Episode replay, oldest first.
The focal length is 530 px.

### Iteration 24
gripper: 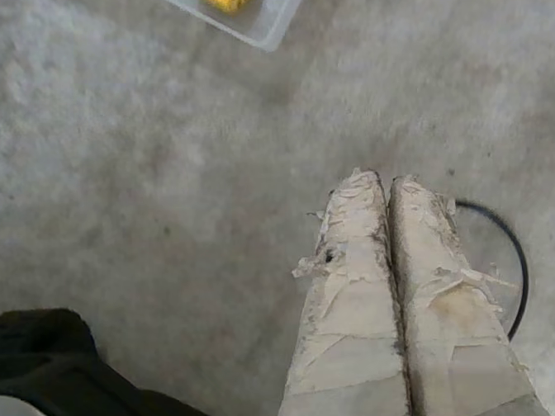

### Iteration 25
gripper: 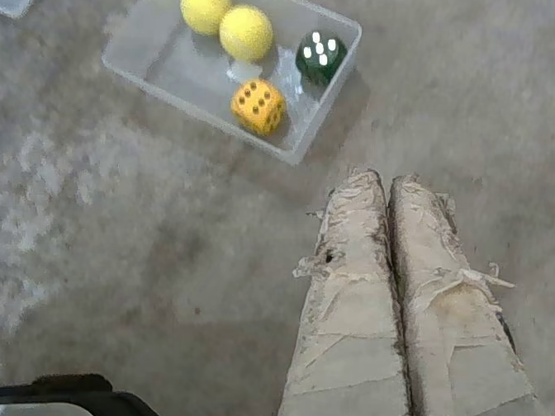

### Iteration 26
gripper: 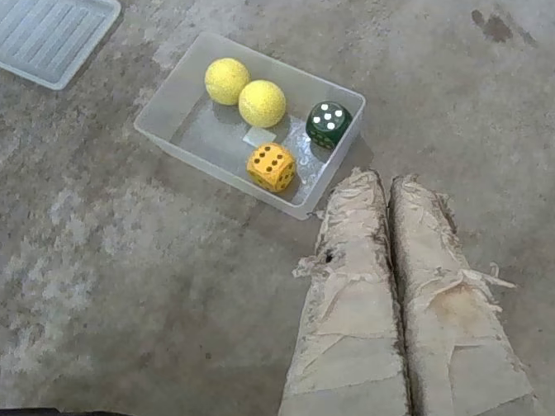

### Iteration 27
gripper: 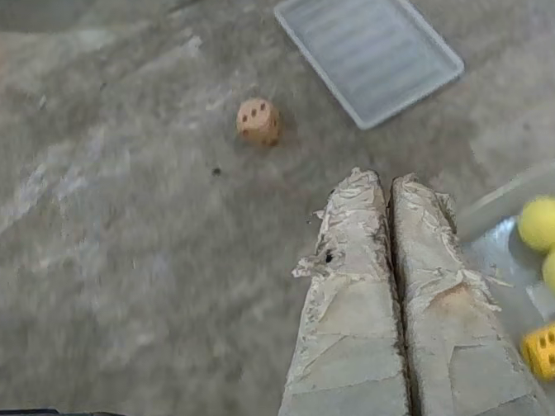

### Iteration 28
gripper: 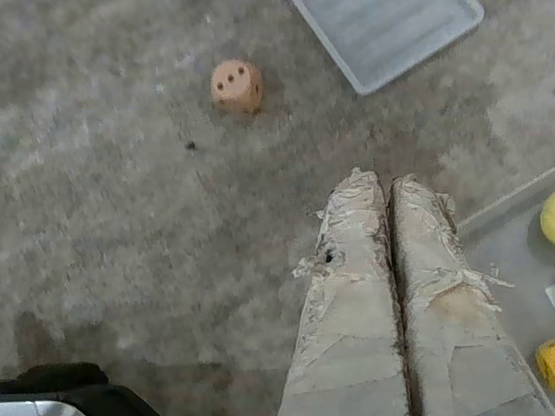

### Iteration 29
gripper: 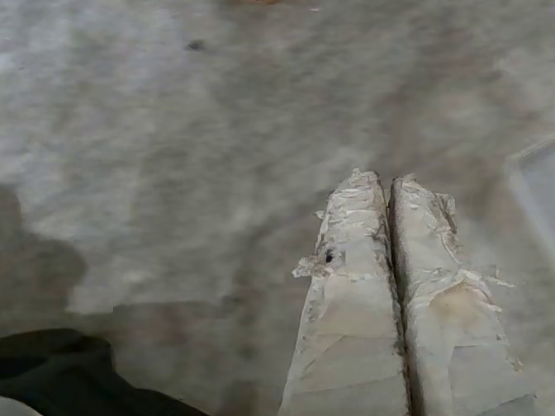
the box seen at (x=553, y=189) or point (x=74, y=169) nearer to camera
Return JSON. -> {"value": "box seen at (x=553, y=189)"}
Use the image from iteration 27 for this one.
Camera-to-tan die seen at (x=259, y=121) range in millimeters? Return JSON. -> {"value_mm": 745}
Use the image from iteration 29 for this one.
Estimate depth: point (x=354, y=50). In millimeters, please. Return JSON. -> {"value_mm": 532}
